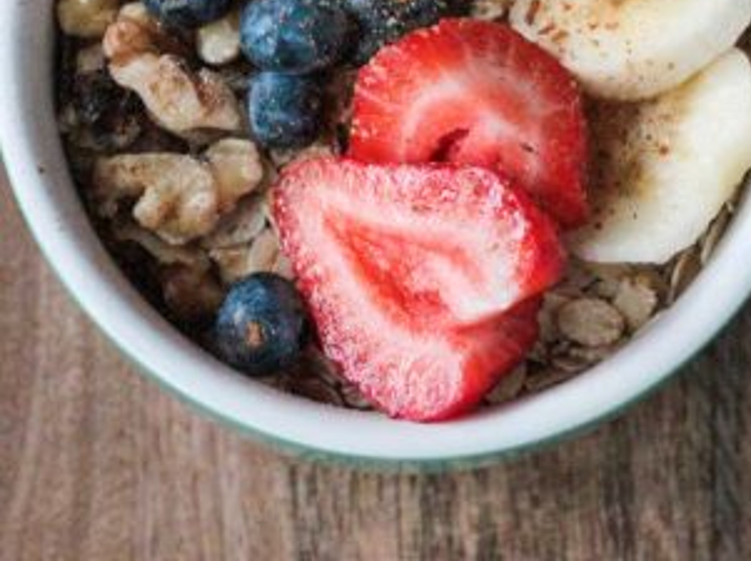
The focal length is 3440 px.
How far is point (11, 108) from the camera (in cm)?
46.7
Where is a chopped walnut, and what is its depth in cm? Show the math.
Position in the image: (178, 188)
Edge pixels: (96, 198), (263, 175)
Apparent span = sqrt((263 - 96)^2 + (198 - 175)^2) = 169 px
Physical span ≈ 2.3 cm
Distance from the camera = focal length * physical span / apparent span = 3440 * 2.3 / 169 = 46.8 cm
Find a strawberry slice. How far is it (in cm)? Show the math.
Position in the image: (415, 278)
Edge pixels: (280, 175), (522, 355)
Apparent span = sqrt((522 - 280)^2 + (355 - 175)^2) = 302 px
Physical span ≈ 4.0 cm
Distance from the camera = focal length * physical span / apparent span = 3440 * 4.0 / 302 = 45.6 cm
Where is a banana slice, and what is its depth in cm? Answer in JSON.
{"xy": [644, 23], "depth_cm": 47.2}
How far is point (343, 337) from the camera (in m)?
0.464
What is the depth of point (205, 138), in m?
0.478
